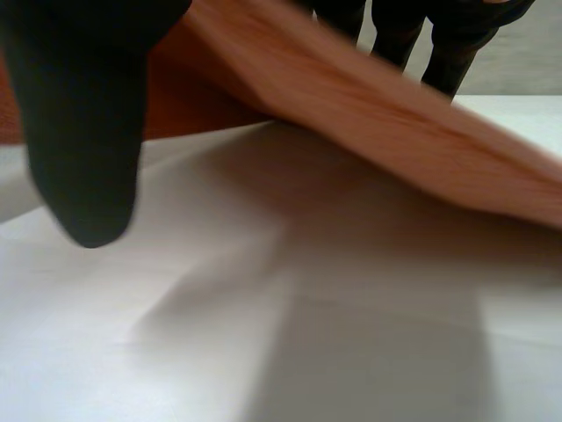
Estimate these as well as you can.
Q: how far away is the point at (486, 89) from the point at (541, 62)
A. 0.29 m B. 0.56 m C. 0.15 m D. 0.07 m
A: D
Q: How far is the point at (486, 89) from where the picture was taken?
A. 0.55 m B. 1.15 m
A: A
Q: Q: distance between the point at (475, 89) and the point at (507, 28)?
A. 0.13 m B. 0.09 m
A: B
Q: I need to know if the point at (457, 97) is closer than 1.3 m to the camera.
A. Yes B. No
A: A
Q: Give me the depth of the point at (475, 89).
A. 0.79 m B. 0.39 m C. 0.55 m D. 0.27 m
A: C
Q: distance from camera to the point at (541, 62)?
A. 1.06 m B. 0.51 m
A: B
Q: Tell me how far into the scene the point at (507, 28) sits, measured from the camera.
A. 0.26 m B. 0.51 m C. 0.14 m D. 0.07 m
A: B
